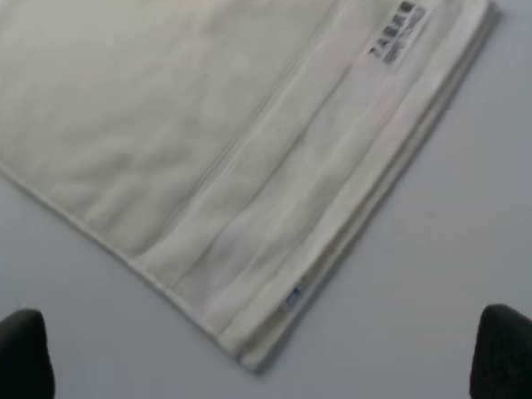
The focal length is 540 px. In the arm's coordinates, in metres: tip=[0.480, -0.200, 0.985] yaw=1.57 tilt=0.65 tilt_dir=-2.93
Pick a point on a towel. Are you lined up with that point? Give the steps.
Towel: at (207, 119)
Going straight down, the gripper lands at: (309, 321)
Offset right in the picture ≈ -0.074 m
Offset up in the picture ≈ 0.156 m
Picture right, in the arm's axes = (cos(yaw), sin(yaw)) = (cos(1.57), sin(1.57)) = (0.001, 1.000)
Picture up, in the arm's axes = (-sin(yaw), cos(yaw)) = (-1.000, 0.001)
Move = offset right * picture right + offset up * picture up = -0.074 * (0.001, 1.000) + 0.156 * (-1.000, 0.001) = (-0.156, -0.074) m
New position = tip + move = (0.480, -0.200) + (-0.156, -0.074) = (0.324, -0.274) m
Distance to move = sqrt((-0.156)^2 + (-0.074)^2) = 0.173 m
Lined up (within 0.02 m)? 0.173 >= 0.02, so no
